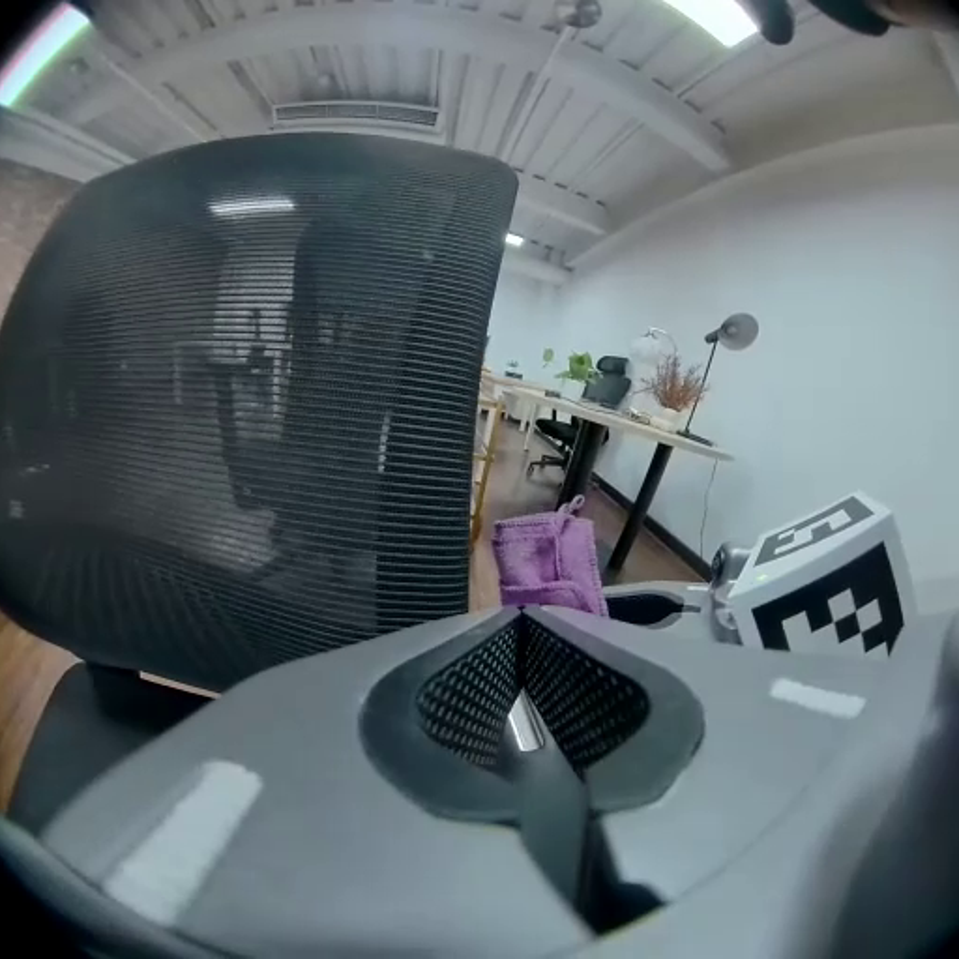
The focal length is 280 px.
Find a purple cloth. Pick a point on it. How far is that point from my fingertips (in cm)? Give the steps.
Where the fingertips would meet: at (533, 601), depth ≈ 11.0 cm
Purple cloth: at (545, 564), depth ≈ 17.4 cm
Ahead = object depth - fingertip depth = 17.4 - 11.0 = 6.4 cm
Right of the fingertips ≈ 1.3 cm
Down from the fingertips ≈ 0.6 cm
Total distance = √(ahead² + right² + down²) = √(6.4² + 1.3² + 0.6²) = 6.6 cm
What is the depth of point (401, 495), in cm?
13.1
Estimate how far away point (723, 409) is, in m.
1.44
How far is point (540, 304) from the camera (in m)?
4.22
